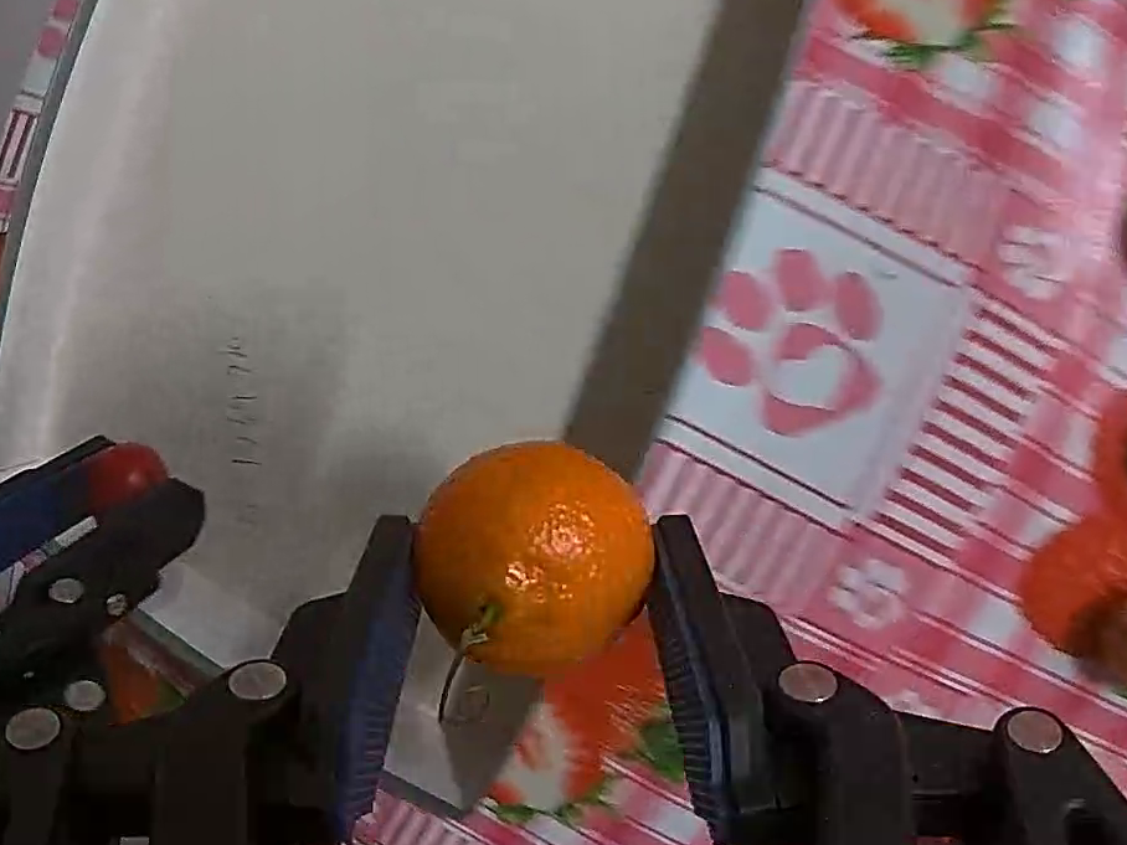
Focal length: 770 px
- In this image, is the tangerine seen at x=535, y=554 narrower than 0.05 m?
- Yes
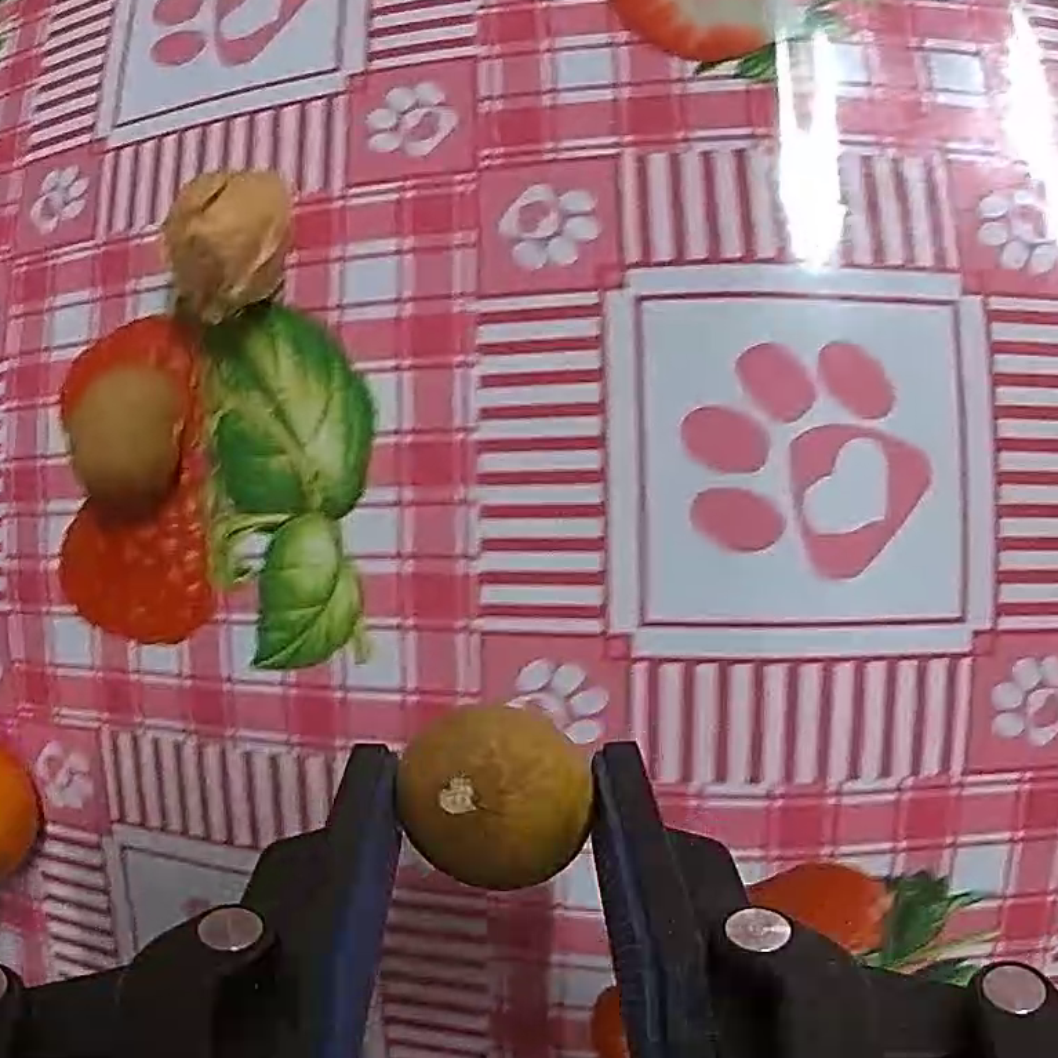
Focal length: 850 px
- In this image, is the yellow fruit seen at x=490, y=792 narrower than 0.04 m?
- Yes
